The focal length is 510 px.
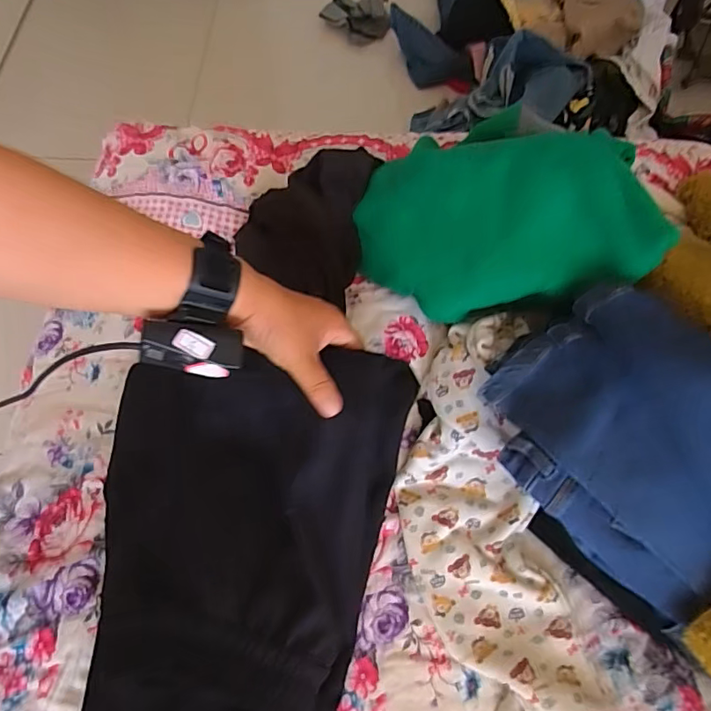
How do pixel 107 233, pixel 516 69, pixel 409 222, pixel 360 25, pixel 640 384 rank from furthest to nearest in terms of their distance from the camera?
pixel 360 25 → pixel 516 69 → pixel 409 222 → pixel 640 384 → pixel 107 233

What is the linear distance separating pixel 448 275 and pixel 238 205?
0.287 meters

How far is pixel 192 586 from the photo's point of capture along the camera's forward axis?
42.5 centimetres

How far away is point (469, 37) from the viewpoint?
1494 millimetres

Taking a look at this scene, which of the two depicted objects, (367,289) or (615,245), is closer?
(615,245)

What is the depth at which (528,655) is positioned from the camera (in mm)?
456

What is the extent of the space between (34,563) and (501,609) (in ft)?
1.457

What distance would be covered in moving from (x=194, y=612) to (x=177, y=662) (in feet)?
0.120

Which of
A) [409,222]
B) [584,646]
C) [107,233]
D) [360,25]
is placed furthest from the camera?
[360,25]

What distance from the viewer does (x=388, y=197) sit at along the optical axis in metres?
0.591

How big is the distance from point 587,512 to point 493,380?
136 mm

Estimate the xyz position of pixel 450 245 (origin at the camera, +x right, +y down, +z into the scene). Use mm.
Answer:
(103, -119, 553)

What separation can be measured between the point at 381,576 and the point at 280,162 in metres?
0.527

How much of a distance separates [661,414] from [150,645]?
0.444 m

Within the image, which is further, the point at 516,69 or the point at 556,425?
the point at 516,69

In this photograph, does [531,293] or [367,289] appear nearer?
[531,293]

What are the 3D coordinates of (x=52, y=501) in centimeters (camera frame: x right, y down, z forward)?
(-30.7, 14.7, 51.8)

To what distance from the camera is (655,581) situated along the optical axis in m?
0.410

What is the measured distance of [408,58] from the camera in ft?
4.859

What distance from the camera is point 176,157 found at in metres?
0.678

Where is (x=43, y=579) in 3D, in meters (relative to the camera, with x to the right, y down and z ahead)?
(-0.289, 0.207, 0.474)

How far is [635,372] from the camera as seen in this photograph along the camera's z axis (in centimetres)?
42.2

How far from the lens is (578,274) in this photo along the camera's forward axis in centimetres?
49.8
